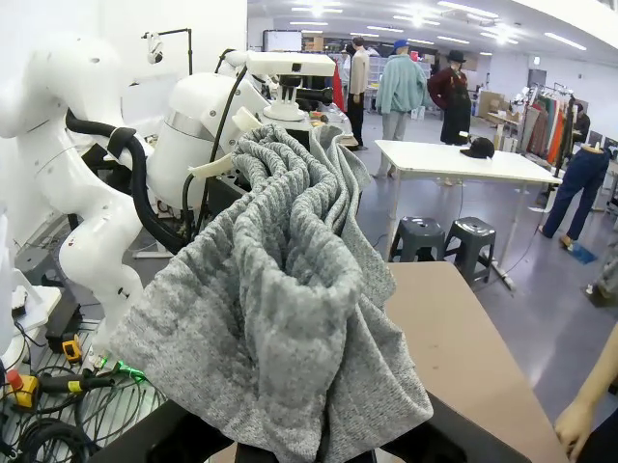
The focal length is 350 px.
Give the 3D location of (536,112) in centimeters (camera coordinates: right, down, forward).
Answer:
(310.9, -178.5, 384.0)

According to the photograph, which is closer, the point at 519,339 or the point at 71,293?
the point at 519,339

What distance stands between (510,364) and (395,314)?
0.921ft

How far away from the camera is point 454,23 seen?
517.5 cm

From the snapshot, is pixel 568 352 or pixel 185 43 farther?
pixel 185 43

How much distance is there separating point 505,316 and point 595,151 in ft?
5.80

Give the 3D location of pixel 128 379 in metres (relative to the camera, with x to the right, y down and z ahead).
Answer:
(-0.421, 0.320, 0.703)

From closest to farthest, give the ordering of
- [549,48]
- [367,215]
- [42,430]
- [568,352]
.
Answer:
[42,430], [568,352], [367,215], [549,48]

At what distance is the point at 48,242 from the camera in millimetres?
2646

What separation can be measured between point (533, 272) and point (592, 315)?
25.09 inches

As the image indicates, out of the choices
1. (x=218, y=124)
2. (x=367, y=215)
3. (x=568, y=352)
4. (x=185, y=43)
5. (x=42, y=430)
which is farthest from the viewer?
(x=367, y=215)

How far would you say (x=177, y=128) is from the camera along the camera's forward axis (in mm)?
362

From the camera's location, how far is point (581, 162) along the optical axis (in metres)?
2.36

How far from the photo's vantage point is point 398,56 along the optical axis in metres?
3.38

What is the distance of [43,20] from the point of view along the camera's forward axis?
185.2 cm

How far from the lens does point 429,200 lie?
11.977ft

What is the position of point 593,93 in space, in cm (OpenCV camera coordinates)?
(519.0, -273.5, 440.7)

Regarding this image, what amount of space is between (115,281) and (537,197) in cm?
458.5

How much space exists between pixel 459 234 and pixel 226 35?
10.563 ft

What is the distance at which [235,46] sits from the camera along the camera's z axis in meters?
3.50

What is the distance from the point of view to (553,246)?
2791mm

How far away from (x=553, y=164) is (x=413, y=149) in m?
3.63

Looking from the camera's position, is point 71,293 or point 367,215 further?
point 367,215
